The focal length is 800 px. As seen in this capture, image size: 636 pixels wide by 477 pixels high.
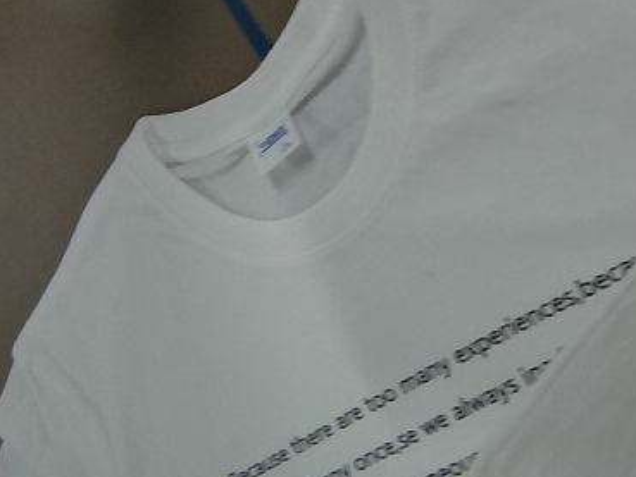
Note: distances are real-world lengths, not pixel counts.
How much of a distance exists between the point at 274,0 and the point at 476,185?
142 mm

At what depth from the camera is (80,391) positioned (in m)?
0.517

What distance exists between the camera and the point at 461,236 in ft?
1.231

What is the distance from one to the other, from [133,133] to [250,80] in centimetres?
8.5

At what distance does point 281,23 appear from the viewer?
405 millimetres

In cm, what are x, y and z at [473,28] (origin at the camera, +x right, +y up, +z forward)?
(7.1, 9.6, 35.6)

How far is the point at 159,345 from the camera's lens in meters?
0.478

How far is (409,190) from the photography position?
1.260 feet

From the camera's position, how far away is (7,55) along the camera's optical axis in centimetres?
50.3

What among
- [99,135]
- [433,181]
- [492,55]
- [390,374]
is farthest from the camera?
[99,135]

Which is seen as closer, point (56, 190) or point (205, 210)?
point (205, 210)

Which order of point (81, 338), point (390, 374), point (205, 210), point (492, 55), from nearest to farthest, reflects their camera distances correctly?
1. point (492, 55)
2. point (390, 374)
3. point (205, 210)
4. point (81, 338)

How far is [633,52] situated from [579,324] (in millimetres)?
121

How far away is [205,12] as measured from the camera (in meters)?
0.427

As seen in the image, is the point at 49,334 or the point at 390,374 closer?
the point at 390,374

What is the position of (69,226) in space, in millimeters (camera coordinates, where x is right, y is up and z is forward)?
(-153, 8, 501)

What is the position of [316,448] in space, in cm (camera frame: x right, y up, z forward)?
(-0.1, -11.1, 43.3)

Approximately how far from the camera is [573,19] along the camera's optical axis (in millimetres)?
335

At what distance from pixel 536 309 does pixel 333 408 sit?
0.407 feet

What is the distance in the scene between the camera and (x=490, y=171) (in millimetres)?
363

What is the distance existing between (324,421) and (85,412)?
175 millimetres

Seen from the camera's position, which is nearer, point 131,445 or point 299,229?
point 299,229

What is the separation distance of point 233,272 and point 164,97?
4.20 inches
